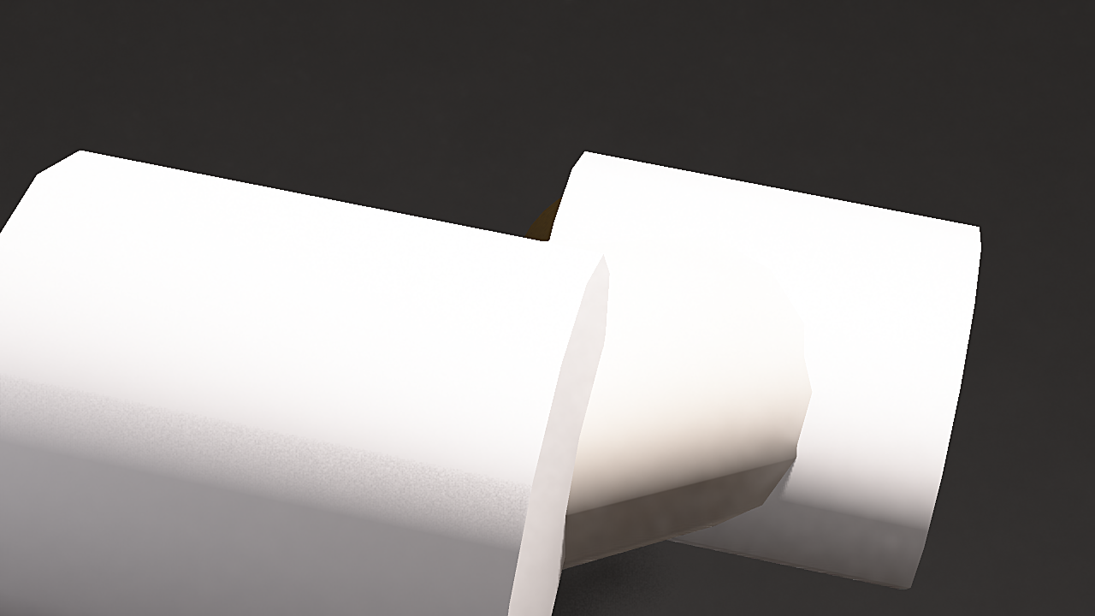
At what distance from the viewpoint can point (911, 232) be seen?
0.626 meters

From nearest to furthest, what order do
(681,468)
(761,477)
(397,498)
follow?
1. (397,498)
2. (681,468)
3. (761,477)

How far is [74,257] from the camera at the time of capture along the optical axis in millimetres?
445

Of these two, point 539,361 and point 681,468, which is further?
point 681,468

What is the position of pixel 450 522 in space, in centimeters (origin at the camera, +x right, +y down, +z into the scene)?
(-1.9, 4.2, 42.6)

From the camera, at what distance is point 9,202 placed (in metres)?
1.416

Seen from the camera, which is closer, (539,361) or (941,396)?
(539,361)

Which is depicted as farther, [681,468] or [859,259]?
[859,259]

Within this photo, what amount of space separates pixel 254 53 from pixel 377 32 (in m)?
0.091

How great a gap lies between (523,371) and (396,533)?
0.040m

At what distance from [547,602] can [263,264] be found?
112 millimetres

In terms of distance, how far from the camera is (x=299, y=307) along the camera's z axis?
439 mm

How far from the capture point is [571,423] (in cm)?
47.8

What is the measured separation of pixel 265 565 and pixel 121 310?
0.059 metres

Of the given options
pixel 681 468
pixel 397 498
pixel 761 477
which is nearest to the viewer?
pixel 397 498

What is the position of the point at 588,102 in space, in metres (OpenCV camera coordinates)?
(0.029, -0.144, 1.536)

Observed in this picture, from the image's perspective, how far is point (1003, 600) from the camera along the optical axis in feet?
4.018

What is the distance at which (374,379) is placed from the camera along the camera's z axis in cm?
43.2

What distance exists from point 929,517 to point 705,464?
0.081 meters

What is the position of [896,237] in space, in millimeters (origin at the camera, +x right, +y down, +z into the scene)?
(99, -20, 623)

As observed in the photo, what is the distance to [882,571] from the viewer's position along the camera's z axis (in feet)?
2.053

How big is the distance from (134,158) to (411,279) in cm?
104.4

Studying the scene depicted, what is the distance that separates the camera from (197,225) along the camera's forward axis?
0.455m
